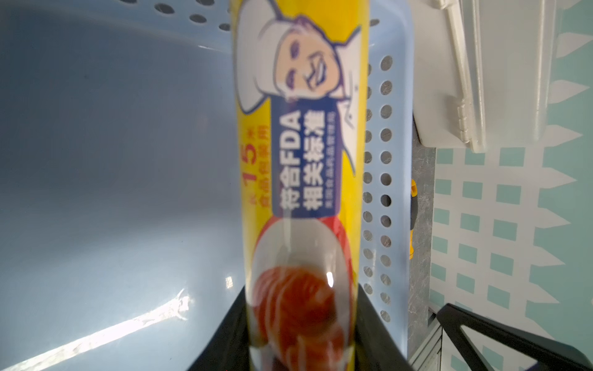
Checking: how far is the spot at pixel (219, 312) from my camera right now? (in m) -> about 0.151 m
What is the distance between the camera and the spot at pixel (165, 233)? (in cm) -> about 12.7 cm
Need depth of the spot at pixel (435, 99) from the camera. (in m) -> about 0.271 m
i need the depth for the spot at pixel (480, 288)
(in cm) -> about 39.8 cm
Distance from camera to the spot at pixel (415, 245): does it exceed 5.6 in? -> yes
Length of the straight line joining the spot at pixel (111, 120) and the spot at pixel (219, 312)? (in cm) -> about 13.3 cm
